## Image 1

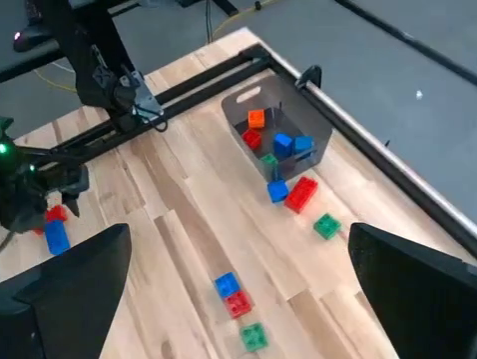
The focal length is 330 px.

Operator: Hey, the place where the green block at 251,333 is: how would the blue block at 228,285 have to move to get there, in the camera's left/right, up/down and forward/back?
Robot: right 3.3 cm, down 5.6 cm, back 4.4 cm
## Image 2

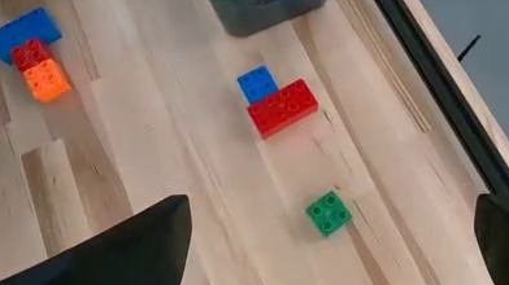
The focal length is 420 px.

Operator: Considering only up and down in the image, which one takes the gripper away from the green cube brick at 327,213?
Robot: up
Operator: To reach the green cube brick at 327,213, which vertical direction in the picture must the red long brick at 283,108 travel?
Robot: down
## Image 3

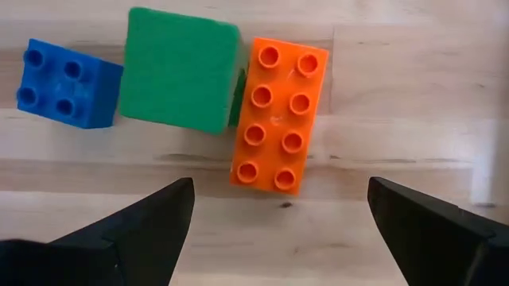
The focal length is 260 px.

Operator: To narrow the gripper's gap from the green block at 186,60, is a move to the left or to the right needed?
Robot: left
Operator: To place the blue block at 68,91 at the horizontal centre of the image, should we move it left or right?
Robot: right
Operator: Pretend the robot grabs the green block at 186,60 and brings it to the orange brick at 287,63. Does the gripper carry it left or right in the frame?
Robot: right
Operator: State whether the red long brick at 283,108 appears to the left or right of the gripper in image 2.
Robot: left
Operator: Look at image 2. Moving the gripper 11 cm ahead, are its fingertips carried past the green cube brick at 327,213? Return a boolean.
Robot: false
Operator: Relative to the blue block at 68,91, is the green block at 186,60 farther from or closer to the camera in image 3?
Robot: closer
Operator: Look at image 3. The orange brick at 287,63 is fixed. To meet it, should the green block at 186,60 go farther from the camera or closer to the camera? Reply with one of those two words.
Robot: farther
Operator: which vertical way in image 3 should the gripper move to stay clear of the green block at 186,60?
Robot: down
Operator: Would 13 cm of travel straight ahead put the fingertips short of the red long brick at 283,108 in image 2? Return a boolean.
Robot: true
